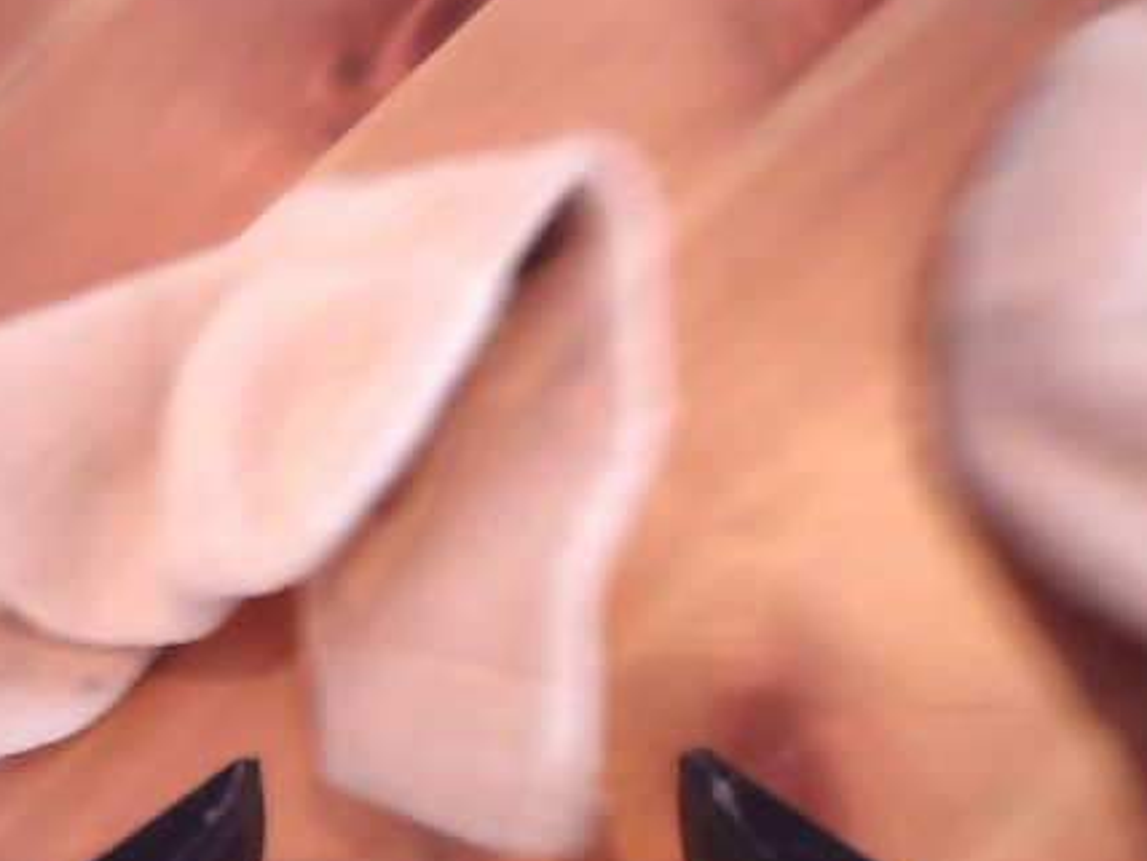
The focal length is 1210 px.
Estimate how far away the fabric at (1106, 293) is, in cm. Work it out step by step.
Actual size ≈ 7.5 cm
Edge pixels: (1106, 17), (1106, 612)
Size in the image = 612 - 17 = 595 px
Distance from the camera = focal length · actual size / size in the image = 1210 · 7.5 / 595 = 15.3 cm
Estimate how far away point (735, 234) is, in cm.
15.9
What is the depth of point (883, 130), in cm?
15.8
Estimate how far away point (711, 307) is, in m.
0.159
